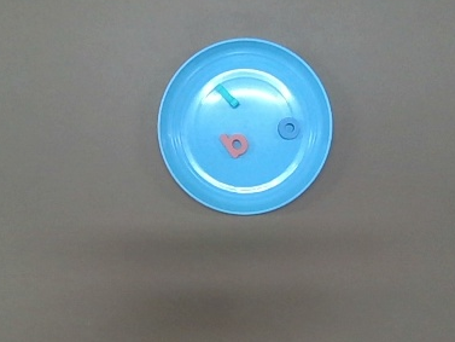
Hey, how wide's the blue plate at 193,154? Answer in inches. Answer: 7.8 inches
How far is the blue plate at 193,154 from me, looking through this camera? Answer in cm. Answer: 55.2 centimeters
